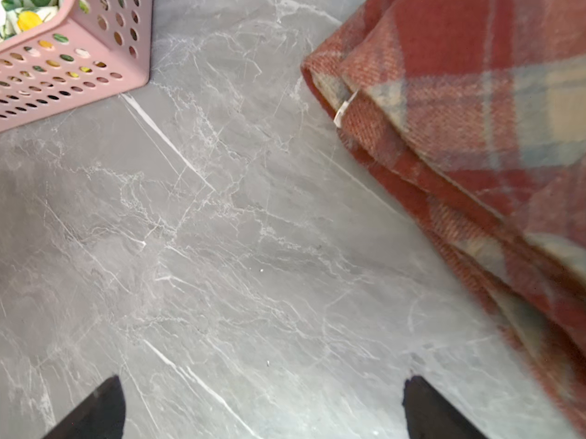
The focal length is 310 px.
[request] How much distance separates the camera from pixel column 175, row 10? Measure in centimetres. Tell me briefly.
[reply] Depth: 26 centimeters.
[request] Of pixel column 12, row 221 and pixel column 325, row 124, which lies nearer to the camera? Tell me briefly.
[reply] That's pixel column 325, row 124.
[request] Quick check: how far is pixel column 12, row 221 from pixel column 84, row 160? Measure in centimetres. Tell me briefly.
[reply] Roughly 10 centimeters in a straight line.
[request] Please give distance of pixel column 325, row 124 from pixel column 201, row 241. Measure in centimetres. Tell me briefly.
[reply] Close to 11 centimeters.
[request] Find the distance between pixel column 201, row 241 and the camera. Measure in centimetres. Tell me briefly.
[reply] 22 centimeters or so.
